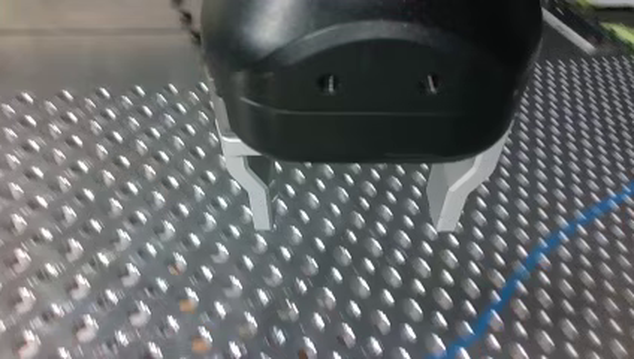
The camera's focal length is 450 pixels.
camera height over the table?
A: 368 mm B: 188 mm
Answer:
B
